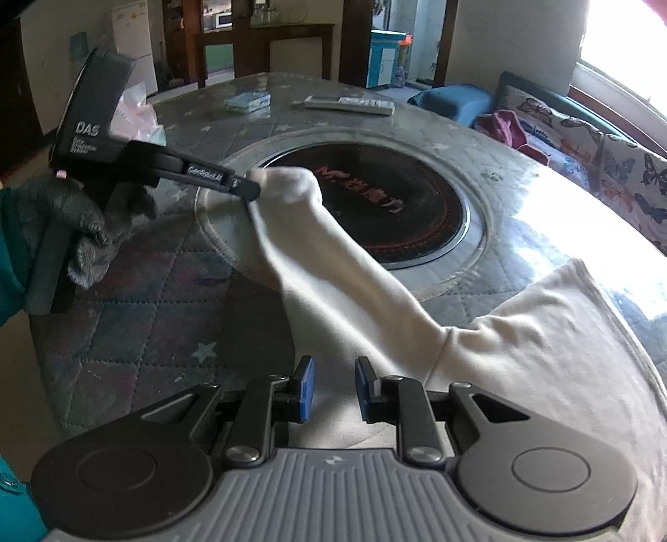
Tell me if the spot at pixel [199, 284] is beyond 50 centimetres from the camera. Reply YES or NO. -> NO.
Give the pixel coordinates of a round black hob. -> [417, 209]
